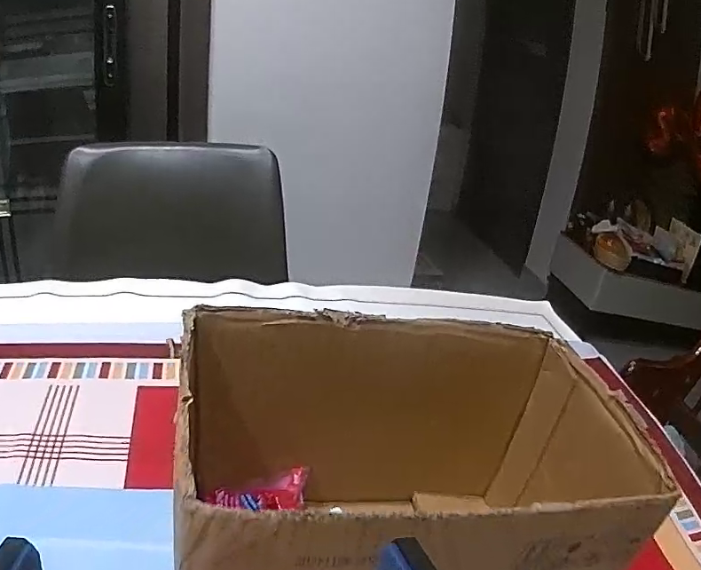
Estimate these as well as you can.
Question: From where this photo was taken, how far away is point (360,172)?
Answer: 1.42 metres

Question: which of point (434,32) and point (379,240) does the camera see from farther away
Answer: Point (379,240)

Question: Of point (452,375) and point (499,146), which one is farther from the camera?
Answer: Point (499,146)

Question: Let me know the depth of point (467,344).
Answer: 0.33 metres

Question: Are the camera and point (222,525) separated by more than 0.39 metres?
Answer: No

